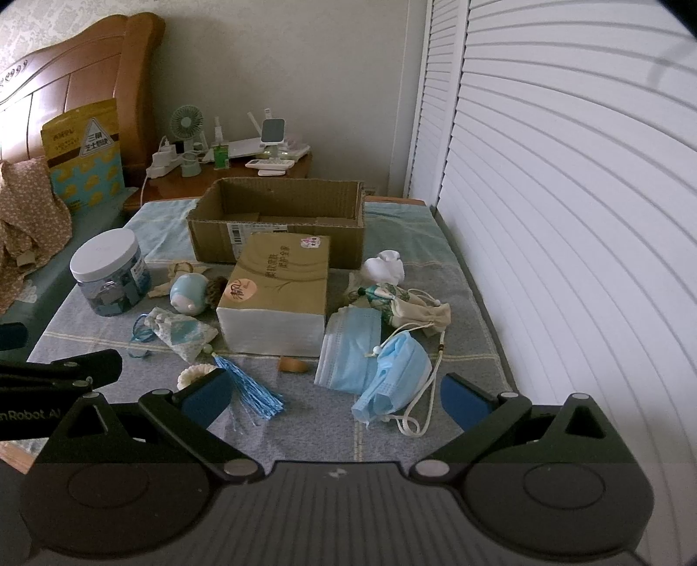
(1) If the photo were cut along a vertical line running between the blue tassel and the blue face masks, which piece would hold the blue tassel, the right or left one?
Options: left | right
Solution: left
(2) To list the tissue pack ahead of the drawstring pouch when naming things across the image from one edge to the other, which edge, right or left, do you begin at?
Options: right | left
Solution: left
(3) Which way should a wrist camera swing, left or right, to re-center its view from the drawstring pouch to the tissue pack?
Options: right | left
Solution: left
(4) If this image were a map with north pointing up, which of the blue tassel or the tissue pack would lie further north?
Options: the tissue pack | the blue tassel
Solution: the tissue pack
(5) Which way in the image would the blue tassel need to slide to cover the blue face masks, left or right?
Options: left | right
Solution: right
